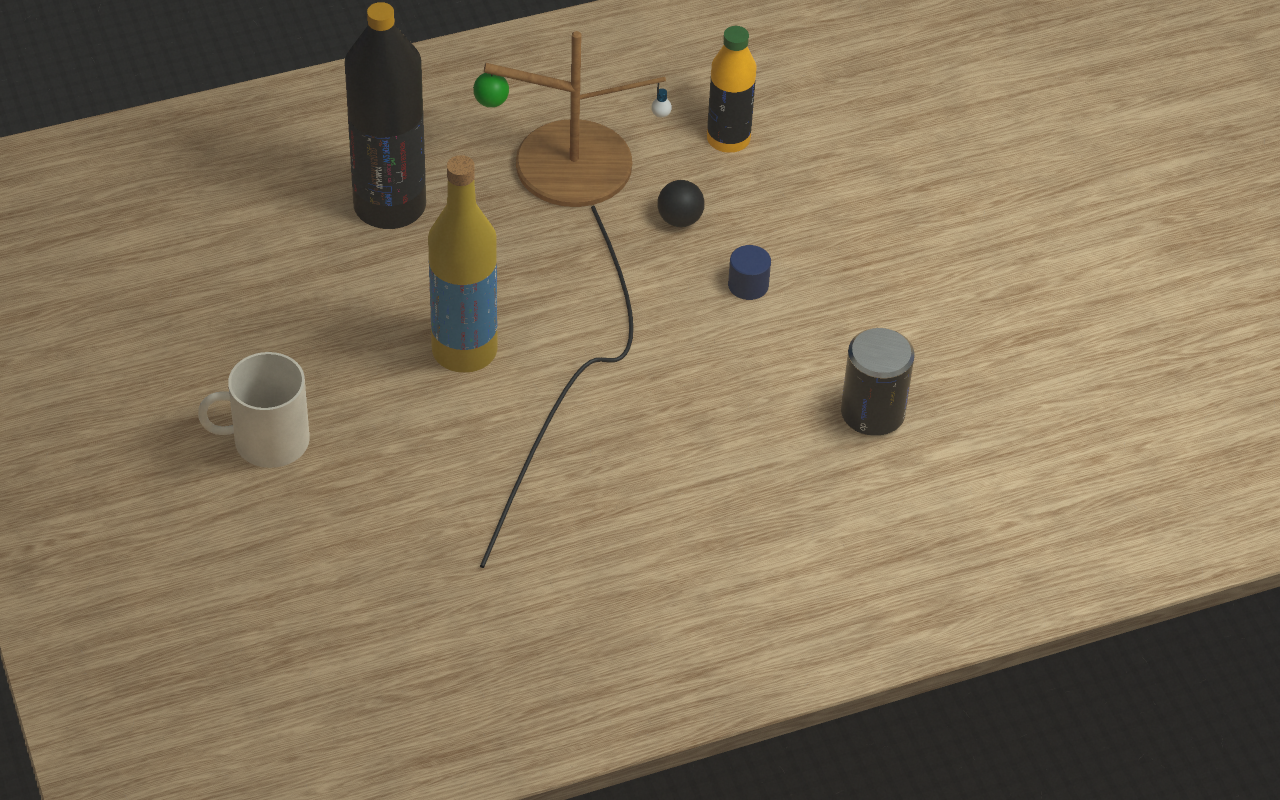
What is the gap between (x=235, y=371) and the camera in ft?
10.881

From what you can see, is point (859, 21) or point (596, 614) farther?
point (859, 21)

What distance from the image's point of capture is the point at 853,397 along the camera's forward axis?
3374mm

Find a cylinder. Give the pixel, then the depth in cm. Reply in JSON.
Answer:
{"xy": [749, 272], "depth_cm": 350.5}

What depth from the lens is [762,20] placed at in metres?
3.849

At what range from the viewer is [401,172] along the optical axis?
3527mm

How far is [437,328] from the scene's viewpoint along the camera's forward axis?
3415 mm

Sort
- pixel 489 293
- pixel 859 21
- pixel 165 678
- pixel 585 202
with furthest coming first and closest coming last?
pixel 859 21 → pixel 585 202 → pixel 489 293 → pixel 165 678

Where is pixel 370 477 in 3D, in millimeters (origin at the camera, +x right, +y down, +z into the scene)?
(-301, 86, 3351)

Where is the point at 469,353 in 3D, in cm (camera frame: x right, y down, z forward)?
(-19.5, -5.3, 342.9)

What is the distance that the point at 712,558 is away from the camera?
3.293 metres

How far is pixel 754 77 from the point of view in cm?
361.9

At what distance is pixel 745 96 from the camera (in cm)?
362.7

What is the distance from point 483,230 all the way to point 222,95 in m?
0.579

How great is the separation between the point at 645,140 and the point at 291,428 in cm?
65.2

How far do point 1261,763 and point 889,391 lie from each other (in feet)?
3.579

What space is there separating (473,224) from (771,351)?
0.410 m

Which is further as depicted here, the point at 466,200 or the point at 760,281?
the point at 760,281

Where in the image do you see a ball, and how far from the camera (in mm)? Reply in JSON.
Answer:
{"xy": [681, 203], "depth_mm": 3569}
